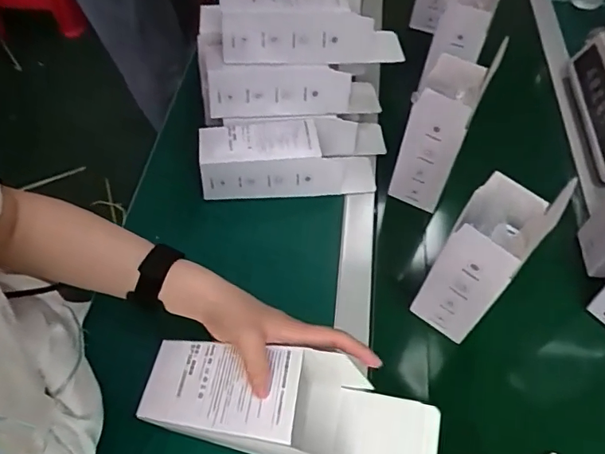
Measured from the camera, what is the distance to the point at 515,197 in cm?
49.2

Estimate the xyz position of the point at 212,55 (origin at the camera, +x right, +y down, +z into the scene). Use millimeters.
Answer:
(-120, -228, 666)

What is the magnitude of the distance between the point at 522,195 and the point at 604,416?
20.04 inches

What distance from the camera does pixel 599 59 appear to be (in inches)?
31.95

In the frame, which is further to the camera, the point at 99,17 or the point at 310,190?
the point at 99,17

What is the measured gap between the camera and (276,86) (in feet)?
2.233

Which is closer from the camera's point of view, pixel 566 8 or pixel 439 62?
pixel 439 62

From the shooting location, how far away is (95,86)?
2046 millimetres

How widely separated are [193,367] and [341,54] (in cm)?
43.7

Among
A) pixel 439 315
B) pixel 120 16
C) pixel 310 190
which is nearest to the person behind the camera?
pixel 439 315

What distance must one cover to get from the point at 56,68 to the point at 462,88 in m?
1.898

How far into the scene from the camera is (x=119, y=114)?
2.085 metres

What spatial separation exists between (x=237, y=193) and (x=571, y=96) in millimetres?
594

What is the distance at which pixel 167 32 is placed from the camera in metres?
1.281

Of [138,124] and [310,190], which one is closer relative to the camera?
[310,190]

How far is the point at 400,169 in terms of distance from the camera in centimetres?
68.8

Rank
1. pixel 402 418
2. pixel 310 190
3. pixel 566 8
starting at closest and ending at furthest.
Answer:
1. pixel 402 418
2. pixel 310 190
3. pixel 566 8

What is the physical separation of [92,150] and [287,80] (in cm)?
167.7

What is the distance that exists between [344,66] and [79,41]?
5.688 ft

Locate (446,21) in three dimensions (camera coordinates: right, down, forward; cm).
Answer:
(20.4, -29.1, 71.3)

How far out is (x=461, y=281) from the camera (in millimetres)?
520

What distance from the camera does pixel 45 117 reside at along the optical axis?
204.8 cm

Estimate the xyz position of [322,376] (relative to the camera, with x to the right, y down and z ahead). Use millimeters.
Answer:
(18, 132, 442)
